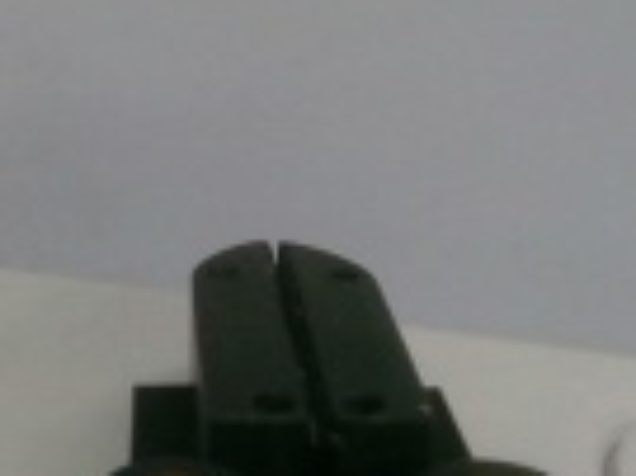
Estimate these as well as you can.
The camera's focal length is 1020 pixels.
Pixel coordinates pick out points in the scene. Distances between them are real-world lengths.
> Find the distance between the point at 407,167 and the point at 421,459. Answer in a sentence.
The Euclidean distance from the point at 407,167 to the point at 421,459 measures 11.0 centimeters.
> Find the distance between the point at 299,238 and the point at 21,313. Answer in a sentence.
The Euclidean distance from the point at 299,238 to the point at 21,313 measures 6.4 centimeters.
> Find the distance between the point at 195,219 and the point at 54,21. Answer in a sentence.
The Euclidean distance from the point at 195,219 to the point at 54,21 measures 5.6 centimeters.
> For this image, determine the depth of the point at 195,219. Answer in a sentence.
The camera is separated from the point at 195,219 by 16.7 centimeters.
> Please report the distance between the lens and the point at 421,459. Answer in a sentence.
Relative to the camera, the point at 421,459 sits at a depth of 7.8 centimeters.
> Does the point at 21,313 lie beyond 6.9 centimeters of the camera?
Yes.
> Tell me the distance from the camera to the point at 407,167. Answer in a sentence.
The distance from the camera to the point at 407,167 is 18.4 centimeters.
